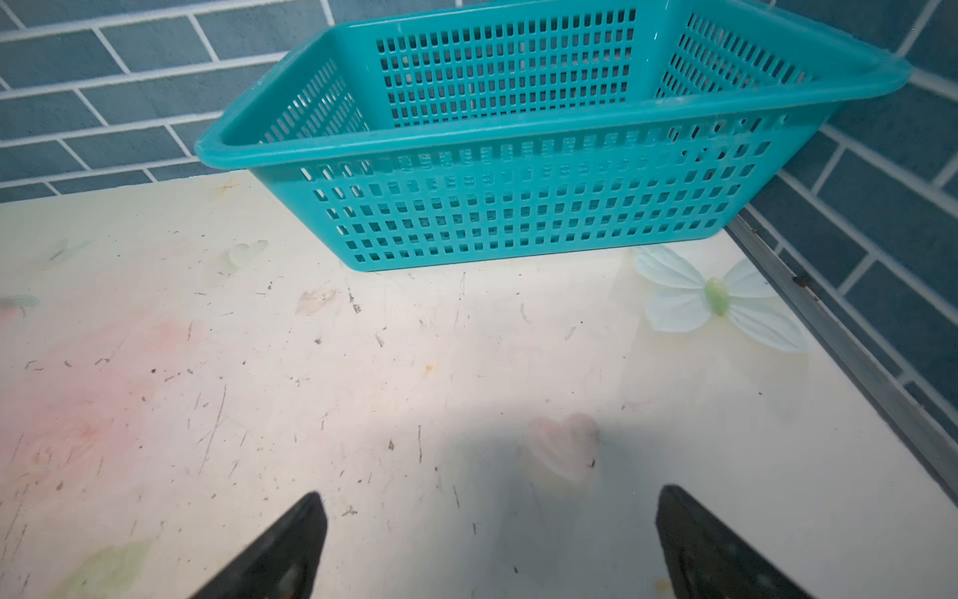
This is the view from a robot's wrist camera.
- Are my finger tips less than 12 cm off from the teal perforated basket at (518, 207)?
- no
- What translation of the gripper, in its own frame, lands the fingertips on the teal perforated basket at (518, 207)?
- right by 2.0 cm, up by 4.7 cm, forward by 14.9 cm
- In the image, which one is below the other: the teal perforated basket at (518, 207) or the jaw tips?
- the jaw tips
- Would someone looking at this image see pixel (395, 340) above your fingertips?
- yes
